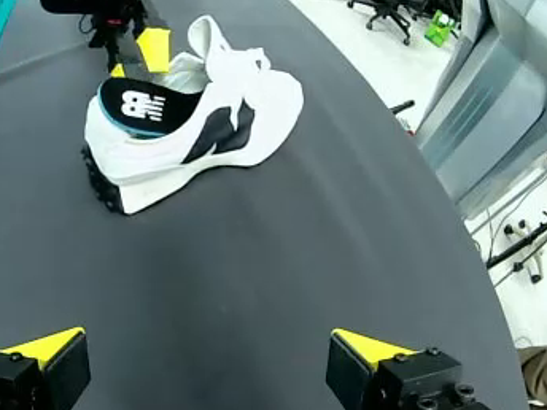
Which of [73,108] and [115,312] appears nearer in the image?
[115,312]

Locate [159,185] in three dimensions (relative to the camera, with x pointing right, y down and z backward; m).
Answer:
(-0.115, -0.021, -0.328)

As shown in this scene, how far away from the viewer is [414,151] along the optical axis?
51.3 centimetres

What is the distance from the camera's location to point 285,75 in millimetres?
423

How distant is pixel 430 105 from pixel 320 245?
70.2cm

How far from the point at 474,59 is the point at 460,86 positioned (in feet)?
0.264

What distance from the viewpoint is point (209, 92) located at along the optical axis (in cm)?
30.1

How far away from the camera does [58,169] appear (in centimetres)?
32.3

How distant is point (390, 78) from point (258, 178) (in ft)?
7.013

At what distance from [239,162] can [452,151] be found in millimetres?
601

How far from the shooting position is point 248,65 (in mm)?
347

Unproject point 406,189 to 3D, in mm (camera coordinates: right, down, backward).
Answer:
(192, -21, -458)

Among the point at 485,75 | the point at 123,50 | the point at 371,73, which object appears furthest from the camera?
the point at 371,73

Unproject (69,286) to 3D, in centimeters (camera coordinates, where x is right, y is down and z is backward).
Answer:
(-18.8, 7.8, -26.5)

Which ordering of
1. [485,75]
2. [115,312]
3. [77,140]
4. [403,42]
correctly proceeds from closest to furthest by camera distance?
[115,312] < [77,140] < [485,75] < [403,42]

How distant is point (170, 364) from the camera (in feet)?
0.853

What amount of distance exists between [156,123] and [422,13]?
13.452 feet

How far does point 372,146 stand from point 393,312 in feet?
0.802

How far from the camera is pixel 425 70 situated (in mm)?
2463

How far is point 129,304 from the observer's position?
276 mm

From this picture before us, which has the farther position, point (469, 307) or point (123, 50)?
point (469, 307)

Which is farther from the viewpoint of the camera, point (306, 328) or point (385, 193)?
point (385, 193)

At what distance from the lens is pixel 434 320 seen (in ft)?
1.182
